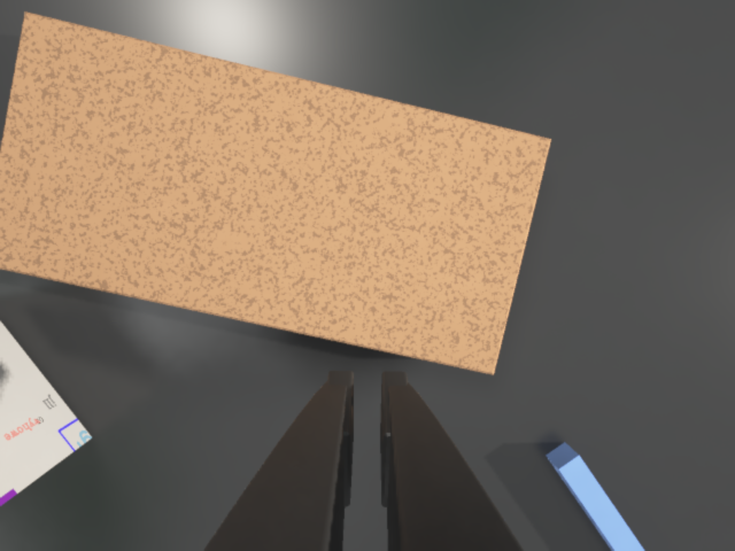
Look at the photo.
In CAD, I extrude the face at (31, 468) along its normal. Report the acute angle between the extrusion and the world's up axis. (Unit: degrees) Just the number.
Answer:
90
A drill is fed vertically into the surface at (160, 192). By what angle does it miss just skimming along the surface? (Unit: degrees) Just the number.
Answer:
90
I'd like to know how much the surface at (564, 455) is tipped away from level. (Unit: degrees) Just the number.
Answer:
90
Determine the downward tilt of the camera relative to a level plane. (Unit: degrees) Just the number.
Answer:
86
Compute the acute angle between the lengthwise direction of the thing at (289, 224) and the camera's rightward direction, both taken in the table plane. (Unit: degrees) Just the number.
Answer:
13
